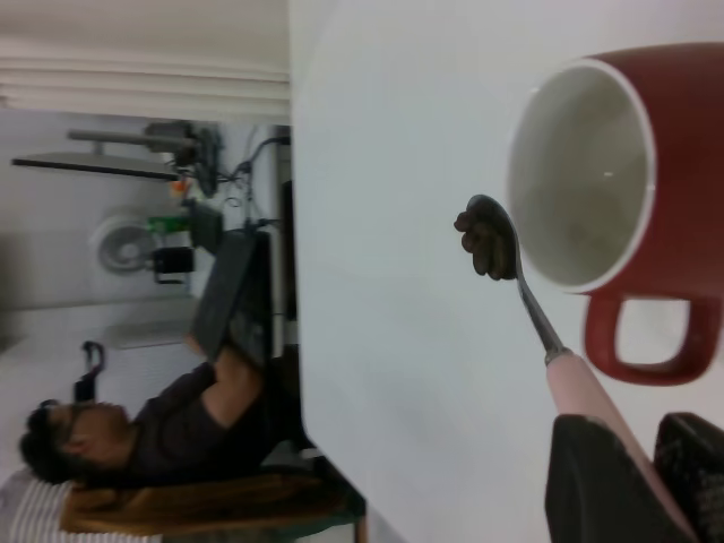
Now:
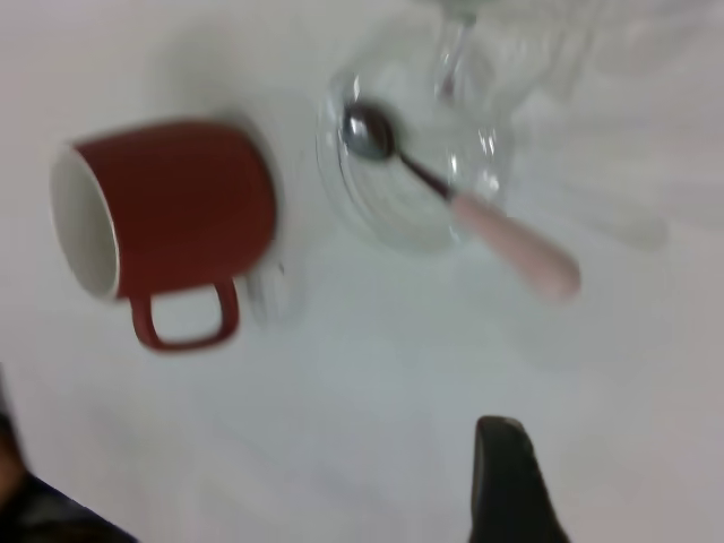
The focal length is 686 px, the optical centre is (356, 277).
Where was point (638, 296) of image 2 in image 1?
out of view
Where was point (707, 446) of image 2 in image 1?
out of view
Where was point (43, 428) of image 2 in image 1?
[331, 388]
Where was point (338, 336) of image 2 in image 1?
out of view
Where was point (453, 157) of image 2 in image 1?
out of view
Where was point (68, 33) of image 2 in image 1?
out of view
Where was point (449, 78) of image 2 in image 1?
out of view
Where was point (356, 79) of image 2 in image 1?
out of view
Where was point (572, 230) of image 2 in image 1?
out of view
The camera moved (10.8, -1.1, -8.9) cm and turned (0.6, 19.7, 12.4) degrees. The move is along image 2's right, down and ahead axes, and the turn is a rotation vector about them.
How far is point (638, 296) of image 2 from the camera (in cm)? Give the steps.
Match in image 1: out of view, so can't triangulate
Estimated depth ≈ 23.4 cm
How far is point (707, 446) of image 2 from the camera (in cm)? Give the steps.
Match in image 1: out of view, so can't triangulate
Estimated depth ≈ 23.4 cm
